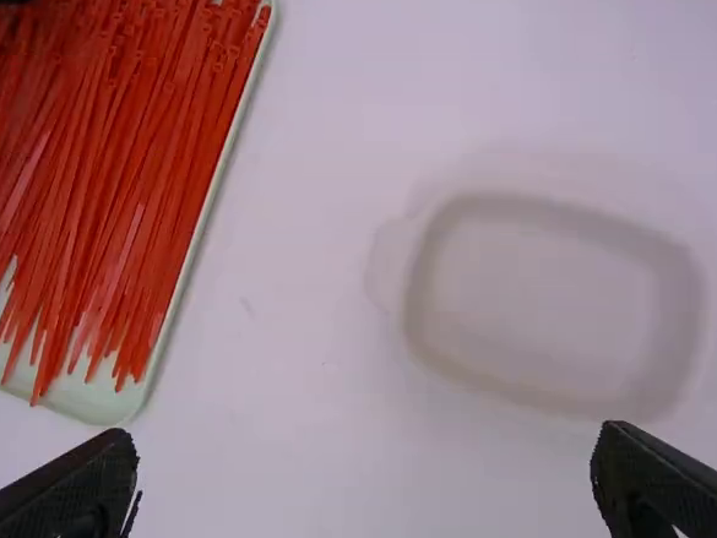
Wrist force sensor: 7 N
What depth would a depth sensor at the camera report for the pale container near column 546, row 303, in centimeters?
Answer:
33.8 cm
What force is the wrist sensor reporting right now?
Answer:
7 N
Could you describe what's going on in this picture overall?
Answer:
A pale tray holding a big bunch of thin red zip ties sits at the upper left of a white surface. To the right is an empty, whitish container with rounded corners. Dark gripper fingers poke in at the bottom corners.
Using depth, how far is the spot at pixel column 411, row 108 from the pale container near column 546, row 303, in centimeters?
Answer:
17.8 cm
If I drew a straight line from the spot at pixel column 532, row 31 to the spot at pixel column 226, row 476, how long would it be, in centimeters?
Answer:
40.9 cm
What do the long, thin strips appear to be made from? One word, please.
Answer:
Plastic
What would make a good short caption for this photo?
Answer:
Red zip ties beside an empty container
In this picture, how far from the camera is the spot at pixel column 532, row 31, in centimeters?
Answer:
37.0 cm
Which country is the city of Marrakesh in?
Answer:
Marrakesh is in Morocco.
